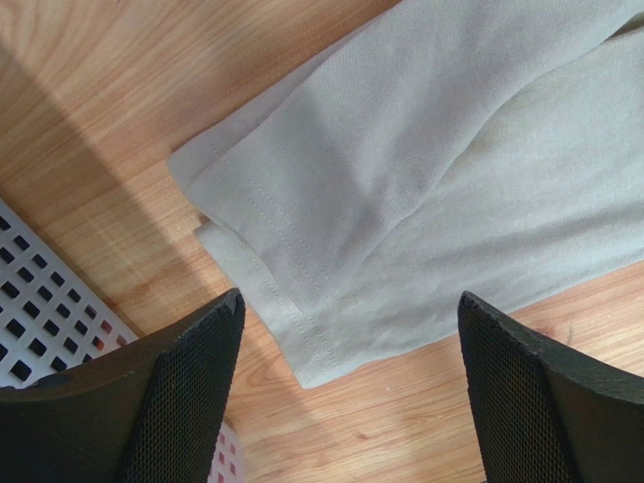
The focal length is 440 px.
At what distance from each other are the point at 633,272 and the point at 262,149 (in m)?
0.20

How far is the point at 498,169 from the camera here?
19.7cm

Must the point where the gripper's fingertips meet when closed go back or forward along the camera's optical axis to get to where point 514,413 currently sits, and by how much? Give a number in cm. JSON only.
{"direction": "back", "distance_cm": 5.6}

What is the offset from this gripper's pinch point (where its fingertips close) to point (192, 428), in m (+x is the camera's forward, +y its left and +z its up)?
(-0.046, 0.040, -0.023)

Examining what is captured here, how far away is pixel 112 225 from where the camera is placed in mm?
216

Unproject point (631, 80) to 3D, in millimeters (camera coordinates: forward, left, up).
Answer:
(176, -132, 69)

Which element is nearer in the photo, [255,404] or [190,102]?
[190,102]

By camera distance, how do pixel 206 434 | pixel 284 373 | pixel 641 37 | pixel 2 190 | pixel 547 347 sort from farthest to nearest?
pixel 284 373 > pixel 2 190 > pixel 641 37 > pixel 206 434 > pixel 547 347

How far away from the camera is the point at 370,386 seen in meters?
0.26

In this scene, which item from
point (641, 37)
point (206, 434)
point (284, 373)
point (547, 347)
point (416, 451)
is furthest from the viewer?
point (416, 451)

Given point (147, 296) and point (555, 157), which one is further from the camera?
point (147, 296)

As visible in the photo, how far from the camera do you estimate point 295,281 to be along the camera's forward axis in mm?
216

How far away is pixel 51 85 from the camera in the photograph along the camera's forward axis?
0.19 metres

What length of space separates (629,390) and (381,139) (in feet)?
0.48

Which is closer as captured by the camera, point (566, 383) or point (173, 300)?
point (566, 383)

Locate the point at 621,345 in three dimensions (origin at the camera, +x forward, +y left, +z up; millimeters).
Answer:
(243, -177, -61)

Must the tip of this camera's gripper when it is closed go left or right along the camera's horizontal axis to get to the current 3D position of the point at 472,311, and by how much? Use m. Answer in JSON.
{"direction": "right", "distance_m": 0.035}

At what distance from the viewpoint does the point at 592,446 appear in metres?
0.06

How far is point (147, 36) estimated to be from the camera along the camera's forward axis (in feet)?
0.58

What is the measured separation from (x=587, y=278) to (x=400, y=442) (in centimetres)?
16.0

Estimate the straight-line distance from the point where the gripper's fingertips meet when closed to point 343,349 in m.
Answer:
0.10

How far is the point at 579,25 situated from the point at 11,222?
9.95 inches

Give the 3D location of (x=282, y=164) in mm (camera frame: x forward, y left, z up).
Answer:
(194, 17, 34)

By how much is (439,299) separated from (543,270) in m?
0.06

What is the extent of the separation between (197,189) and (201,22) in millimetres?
69

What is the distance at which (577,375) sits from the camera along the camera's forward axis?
0.07 m

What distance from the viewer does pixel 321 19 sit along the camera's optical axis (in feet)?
0.56
